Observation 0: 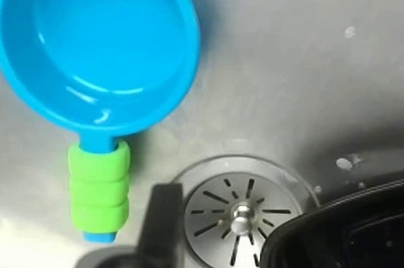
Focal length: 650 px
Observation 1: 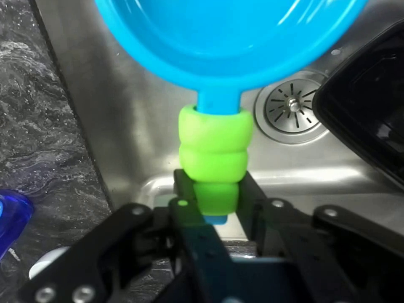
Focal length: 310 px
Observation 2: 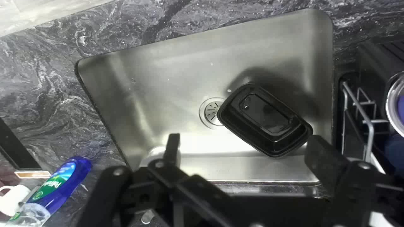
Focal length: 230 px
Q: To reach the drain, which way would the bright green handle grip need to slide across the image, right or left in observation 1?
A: right
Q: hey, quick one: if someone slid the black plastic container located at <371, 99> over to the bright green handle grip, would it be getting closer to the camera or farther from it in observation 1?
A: closer
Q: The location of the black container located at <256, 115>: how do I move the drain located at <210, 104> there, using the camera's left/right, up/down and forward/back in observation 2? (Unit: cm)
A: 12.3 centimetres to the right, 3.2 centimetres down and 3.4 centimetres back
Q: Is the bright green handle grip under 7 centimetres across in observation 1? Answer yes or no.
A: yes
